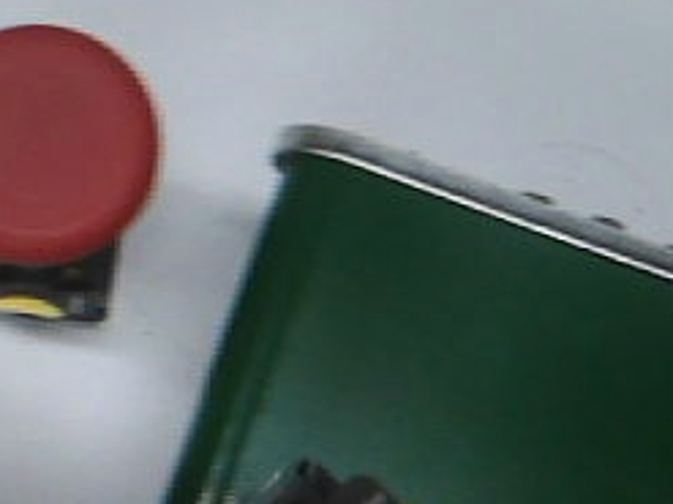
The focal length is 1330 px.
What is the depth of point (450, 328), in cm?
22.1
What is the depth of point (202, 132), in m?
0.290
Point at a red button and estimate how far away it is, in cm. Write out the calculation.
Position in the image: (34, 123)
Endpoints: (35, 25), (35, 262)
Apparent size = 262 - 25 = 237 px
True size ≈ 3.8 cm
Distance from the camera = focal length × true size / apparent size = 1330 × 3.8 / 237 = 21.3 cm
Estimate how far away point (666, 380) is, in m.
0.226
